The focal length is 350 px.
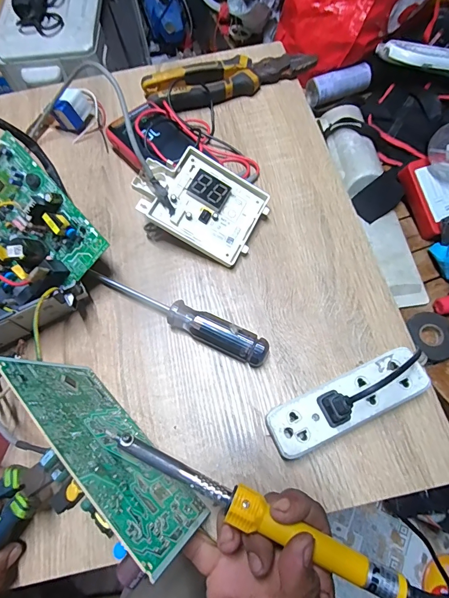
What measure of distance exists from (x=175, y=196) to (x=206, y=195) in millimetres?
33

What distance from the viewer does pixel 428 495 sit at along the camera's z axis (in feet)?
2.51

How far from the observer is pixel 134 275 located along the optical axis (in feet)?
1.27

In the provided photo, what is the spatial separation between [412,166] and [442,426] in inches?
23.88

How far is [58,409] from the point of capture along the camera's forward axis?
0.819 ft

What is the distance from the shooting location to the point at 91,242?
34.2 cm

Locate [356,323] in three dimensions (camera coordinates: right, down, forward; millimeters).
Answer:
(133, 25, 355)

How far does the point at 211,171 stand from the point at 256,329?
0.18 meters

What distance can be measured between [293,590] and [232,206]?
1.090 feet

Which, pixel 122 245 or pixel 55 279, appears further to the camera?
pixel 122 245

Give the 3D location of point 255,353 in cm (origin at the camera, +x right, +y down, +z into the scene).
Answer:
(2.8, 5.1, 32.6)

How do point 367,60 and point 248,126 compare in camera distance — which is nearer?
point 248,126

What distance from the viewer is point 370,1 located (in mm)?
774

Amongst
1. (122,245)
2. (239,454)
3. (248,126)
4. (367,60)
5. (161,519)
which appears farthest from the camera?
(367,60)

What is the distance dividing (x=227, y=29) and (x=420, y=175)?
2.402 ft

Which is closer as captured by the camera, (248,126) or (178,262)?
(178,262)

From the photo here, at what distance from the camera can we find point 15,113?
49.8cm

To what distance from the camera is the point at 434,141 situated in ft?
2.24

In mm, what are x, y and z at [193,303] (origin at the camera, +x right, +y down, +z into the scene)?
(-32, 5, 373)

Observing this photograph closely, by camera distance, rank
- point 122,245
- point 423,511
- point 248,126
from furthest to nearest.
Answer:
1. point 423,511
2. point 248,126
3. point 122,245

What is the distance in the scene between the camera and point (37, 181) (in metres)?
0.35

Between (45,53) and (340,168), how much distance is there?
30.29 inches

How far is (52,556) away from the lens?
29.2 cm
